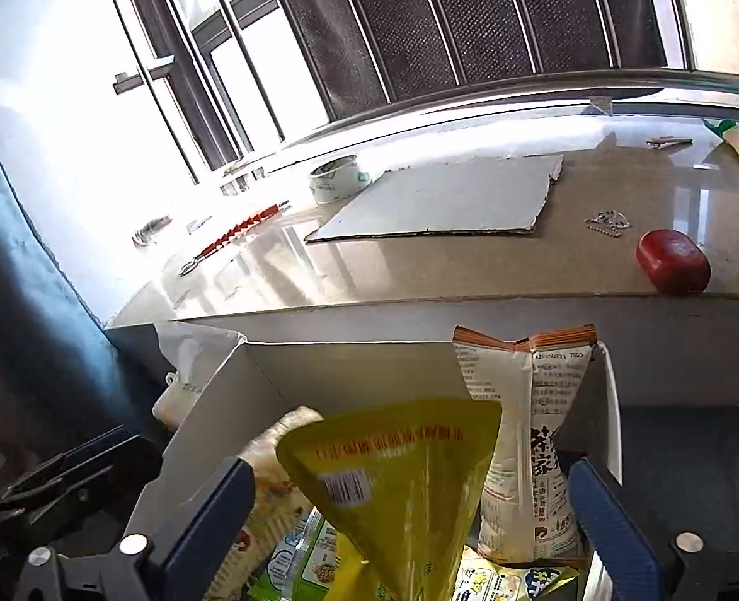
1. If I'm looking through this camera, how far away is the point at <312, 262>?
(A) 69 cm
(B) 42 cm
B
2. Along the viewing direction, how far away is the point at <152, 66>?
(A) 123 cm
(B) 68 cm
B
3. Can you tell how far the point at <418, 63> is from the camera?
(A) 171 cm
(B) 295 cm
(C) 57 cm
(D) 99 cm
C
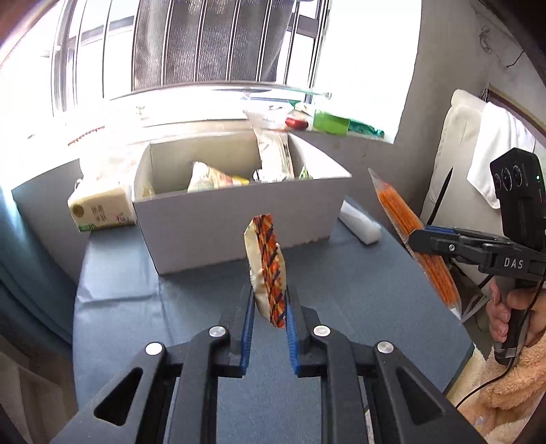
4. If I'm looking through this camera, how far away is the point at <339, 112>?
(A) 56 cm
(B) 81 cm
B
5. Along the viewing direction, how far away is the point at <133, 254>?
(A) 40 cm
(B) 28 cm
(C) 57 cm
B
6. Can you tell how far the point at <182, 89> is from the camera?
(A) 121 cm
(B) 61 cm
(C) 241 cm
B
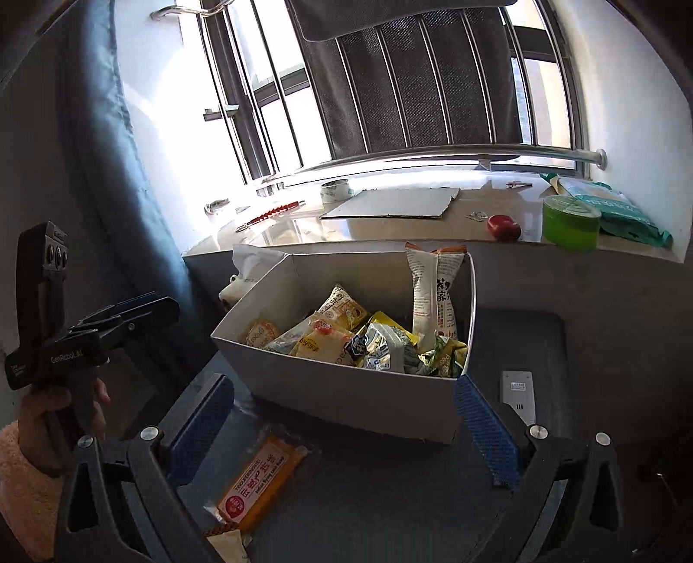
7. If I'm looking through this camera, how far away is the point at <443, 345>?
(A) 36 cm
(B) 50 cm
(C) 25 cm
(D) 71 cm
C
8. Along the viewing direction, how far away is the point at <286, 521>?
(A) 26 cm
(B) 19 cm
B
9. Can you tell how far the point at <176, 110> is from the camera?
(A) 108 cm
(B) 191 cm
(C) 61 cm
C
